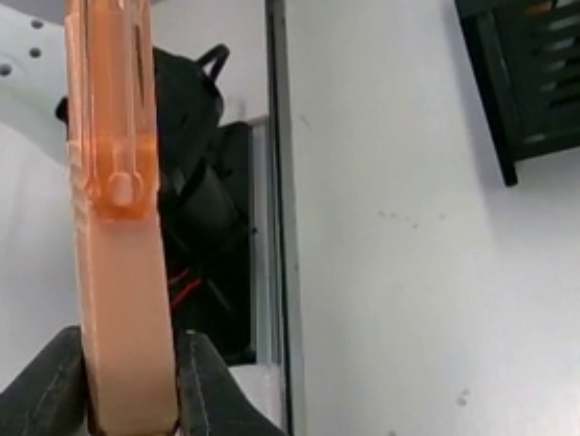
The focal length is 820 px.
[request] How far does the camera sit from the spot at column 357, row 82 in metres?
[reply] about 0.599 m
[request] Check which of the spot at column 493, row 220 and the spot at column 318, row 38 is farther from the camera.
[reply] the spot at column 318, row 38
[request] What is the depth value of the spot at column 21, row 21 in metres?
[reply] about 0.440 m
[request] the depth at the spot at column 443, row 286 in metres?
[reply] about 0.470 m
